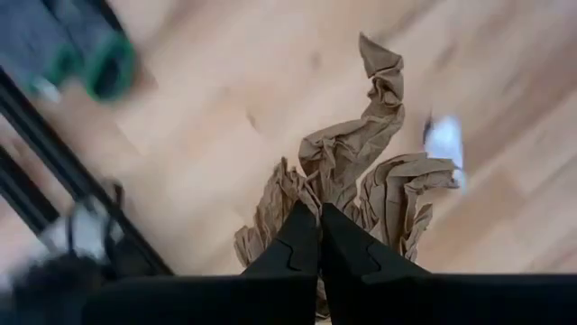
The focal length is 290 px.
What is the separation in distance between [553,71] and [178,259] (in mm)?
458

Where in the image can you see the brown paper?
[310,184]

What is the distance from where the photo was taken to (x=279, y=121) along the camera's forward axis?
319 millimetres

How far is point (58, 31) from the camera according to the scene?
11.51 inches

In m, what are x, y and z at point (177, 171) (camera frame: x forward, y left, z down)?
(0.320, 0.125, 0.007)

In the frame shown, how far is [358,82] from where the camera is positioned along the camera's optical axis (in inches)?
12.49

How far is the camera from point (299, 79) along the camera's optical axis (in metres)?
0.318

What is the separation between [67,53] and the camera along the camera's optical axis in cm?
29.5

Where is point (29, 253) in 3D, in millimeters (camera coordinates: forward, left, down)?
(309, 279, 93)

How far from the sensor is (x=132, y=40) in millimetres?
320

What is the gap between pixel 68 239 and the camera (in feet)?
0.951

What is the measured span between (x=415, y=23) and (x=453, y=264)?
26.6cm

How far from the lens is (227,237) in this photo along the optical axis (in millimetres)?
319

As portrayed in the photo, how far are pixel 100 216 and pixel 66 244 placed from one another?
4.3cm

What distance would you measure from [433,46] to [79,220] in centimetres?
41.4
